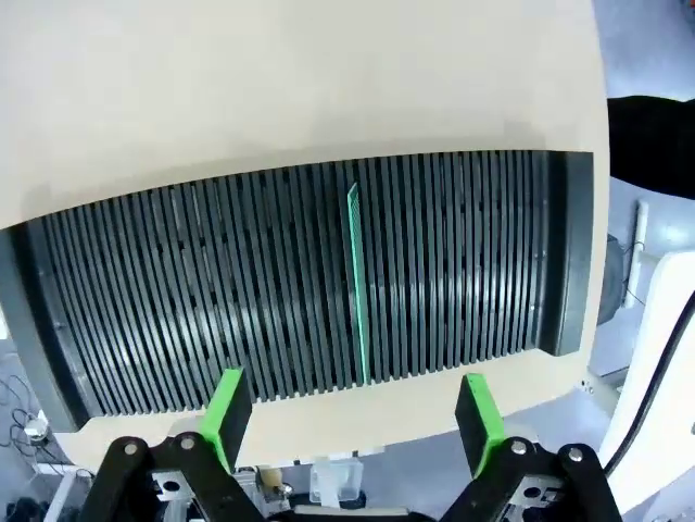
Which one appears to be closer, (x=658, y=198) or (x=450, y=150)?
(x=450, y=150)

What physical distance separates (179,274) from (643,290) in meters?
2.011

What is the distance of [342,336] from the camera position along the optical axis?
0.294 m

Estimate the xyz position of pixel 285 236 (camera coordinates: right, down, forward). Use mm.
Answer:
(-43, -25, 266)

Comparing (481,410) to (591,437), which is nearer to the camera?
(481,410)

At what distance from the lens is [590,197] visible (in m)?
0.269

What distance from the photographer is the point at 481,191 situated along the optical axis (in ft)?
0.915

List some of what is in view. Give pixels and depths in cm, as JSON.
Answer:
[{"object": "rack", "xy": [217, 284], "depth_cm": 26.5}]

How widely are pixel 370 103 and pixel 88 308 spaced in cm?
26.4

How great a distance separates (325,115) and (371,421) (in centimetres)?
26.8

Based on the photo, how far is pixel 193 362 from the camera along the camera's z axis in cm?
27.9

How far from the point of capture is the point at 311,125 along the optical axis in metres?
0.266

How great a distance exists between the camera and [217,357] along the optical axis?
28.3 cm

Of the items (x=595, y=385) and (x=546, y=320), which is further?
(x=595, y=385)

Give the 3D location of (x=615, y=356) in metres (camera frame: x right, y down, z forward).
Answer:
(1.356, 0.419, 1.606)

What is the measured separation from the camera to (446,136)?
0.284m

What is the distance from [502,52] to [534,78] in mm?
38

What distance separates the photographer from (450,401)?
356 mm
